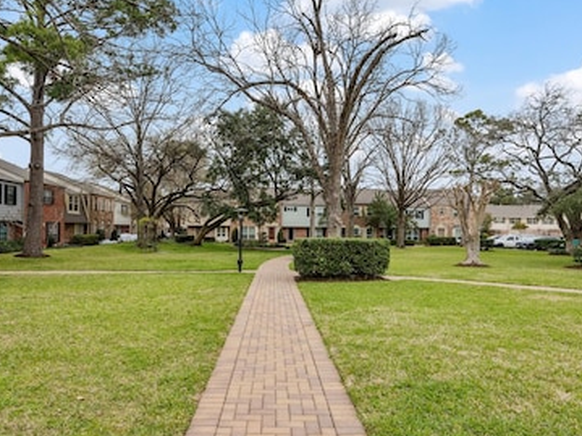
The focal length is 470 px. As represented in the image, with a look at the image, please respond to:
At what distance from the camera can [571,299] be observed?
33.9 ft

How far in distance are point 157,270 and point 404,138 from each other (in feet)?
84.5

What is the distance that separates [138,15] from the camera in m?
10.9

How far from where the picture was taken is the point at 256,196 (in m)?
33.2

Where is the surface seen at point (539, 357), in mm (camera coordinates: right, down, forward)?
(2924, 1660, 5617)

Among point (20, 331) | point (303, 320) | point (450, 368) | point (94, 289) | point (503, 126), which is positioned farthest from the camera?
point (503, 126)

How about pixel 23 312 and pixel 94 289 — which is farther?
pixel 94 289

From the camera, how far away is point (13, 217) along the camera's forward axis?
32.6m

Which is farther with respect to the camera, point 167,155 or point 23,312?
point 167,155

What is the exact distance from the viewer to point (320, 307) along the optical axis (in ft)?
29.6

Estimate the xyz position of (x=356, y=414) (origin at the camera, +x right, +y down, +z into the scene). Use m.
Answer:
(0.54, 1.65, 3.91)

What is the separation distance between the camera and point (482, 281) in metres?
14.2

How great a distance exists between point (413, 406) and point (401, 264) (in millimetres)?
18137

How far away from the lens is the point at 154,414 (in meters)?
3.81

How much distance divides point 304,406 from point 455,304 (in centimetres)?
615

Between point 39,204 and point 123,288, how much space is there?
41.8ft

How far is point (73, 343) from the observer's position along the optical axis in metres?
6.06

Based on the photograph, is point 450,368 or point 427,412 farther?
point 450,368

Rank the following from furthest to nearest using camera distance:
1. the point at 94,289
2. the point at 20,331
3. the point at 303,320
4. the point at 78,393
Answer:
the point at 94,289 → the point at 303,320 → the point at 20,331 → the point at 78,393

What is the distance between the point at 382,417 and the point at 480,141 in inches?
1294

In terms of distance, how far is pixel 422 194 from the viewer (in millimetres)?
41489

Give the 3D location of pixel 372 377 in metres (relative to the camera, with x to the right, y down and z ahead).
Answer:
(0.83, 1.64, 4.82)

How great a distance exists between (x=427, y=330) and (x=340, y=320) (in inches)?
56.7
